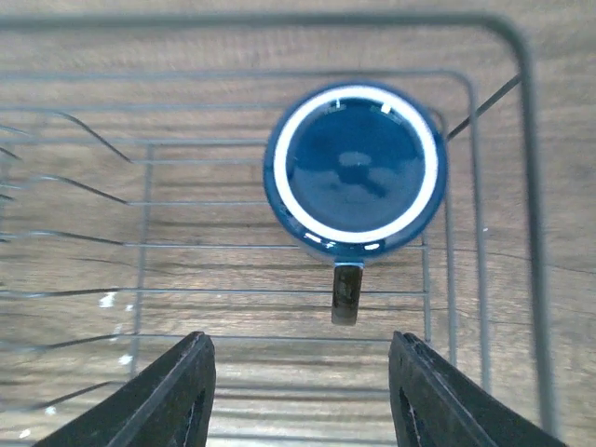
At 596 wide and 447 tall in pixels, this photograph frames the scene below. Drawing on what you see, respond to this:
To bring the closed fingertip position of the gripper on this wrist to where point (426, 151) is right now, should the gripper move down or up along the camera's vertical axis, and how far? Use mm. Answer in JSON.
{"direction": "up", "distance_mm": 66}

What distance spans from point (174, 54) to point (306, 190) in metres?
0.209

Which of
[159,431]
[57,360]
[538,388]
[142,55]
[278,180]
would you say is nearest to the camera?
[159,431]

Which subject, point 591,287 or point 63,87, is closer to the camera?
point 591,287

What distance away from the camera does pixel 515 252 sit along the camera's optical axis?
0.831 feet

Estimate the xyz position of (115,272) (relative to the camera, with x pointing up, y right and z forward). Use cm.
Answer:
(-3.6, -13.4, 26.8)

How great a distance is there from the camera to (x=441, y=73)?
10.85 inches

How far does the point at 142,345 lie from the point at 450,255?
0.228 metres

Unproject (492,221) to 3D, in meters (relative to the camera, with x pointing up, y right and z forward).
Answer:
(0.002, 0.140, 0.258)

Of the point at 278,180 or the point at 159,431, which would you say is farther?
the point at 278,180

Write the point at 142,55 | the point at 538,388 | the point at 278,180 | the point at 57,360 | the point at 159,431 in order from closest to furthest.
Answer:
the point at 159,431
the point at 278,180
the point at 538,388
the point at 57,360
the point at 142,55

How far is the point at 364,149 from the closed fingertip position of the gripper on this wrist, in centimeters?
9.8

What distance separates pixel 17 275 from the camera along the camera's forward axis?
272mm

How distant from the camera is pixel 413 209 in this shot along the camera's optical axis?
0.153 meters

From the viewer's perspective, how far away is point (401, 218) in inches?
6.02

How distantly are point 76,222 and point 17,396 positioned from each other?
0.130 m

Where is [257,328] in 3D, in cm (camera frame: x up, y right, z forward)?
(-7.4, -2.7, 25.6)

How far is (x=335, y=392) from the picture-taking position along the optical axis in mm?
246

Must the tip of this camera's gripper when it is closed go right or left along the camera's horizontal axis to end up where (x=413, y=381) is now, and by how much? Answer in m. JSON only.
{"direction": "right", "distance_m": 0.023}

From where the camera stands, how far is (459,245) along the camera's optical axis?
0.256m

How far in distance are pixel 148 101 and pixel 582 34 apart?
33.8 centimetres

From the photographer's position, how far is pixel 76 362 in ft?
0.852

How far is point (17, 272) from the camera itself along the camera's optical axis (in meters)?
0.272

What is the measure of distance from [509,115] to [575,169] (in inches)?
2.39

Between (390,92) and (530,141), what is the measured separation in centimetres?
16.5

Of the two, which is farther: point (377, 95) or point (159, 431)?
point (377, 95)

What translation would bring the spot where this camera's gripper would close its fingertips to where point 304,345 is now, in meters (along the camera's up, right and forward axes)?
(-0.051, 0.004, 0.157)
